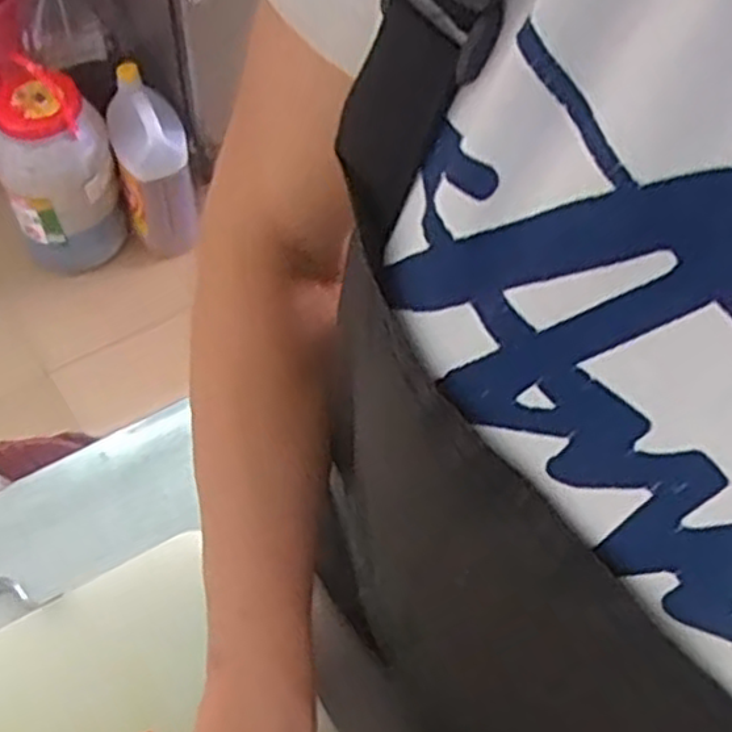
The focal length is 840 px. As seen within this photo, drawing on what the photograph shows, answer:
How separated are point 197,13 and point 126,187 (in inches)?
12.97

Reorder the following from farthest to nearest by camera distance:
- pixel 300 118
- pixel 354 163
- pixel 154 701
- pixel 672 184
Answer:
pixel 154 701
pixel 300 118
pixel 354 163
pixel 672 184

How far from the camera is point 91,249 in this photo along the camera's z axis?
1621mm

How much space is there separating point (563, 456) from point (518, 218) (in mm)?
48

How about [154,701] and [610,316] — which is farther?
[154,701]

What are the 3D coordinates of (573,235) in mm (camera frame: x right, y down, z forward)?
(38, -23, 171)

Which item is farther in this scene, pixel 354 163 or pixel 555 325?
pixel 354 163

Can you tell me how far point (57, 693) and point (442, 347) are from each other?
397mm

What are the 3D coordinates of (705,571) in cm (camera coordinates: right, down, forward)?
(6.4, 4.0, 16.7)

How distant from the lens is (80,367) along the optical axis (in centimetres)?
155.5

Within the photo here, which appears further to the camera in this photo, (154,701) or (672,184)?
(154,701)

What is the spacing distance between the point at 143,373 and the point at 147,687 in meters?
1.120

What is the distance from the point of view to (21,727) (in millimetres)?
453

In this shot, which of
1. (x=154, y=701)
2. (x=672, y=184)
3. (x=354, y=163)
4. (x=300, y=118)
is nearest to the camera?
(x=672, y=184)

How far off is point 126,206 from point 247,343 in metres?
1.356

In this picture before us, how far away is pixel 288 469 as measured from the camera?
35.1 centimetres

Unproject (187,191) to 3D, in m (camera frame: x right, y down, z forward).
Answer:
(-0.355, -0.334, 1.686)

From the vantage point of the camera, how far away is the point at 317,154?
0.300 metres

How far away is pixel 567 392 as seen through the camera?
0.583ft

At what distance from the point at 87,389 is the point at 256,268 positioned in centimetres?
129.5

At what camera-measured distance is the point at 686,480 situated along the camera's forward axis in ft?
0.550

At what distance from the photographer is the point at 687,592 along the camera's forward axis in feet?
0.558

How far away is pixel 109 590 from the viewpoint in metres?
0.507
